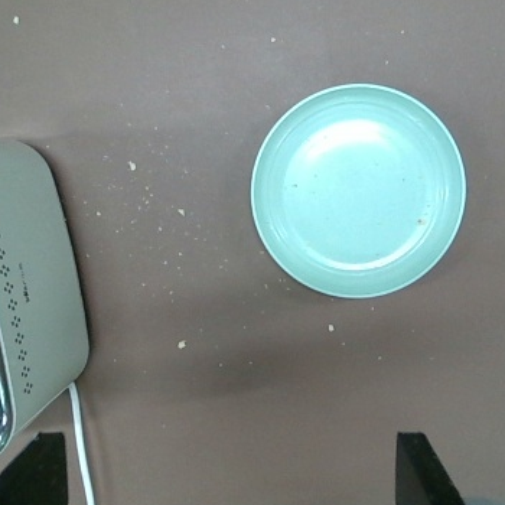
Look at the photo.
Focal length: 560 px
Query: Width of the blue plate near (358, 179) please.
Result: 198 mm
